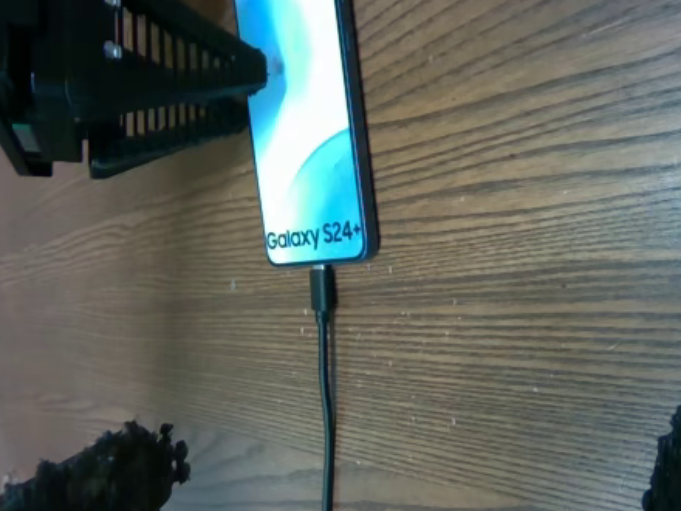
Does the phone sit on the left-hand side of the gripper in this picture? yep
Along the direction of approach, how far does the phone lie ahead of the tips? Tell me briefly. Something like 16.9 centimeters.
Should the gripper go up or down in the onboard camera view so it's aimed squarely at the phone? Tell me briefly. Head up to aim at the phone.
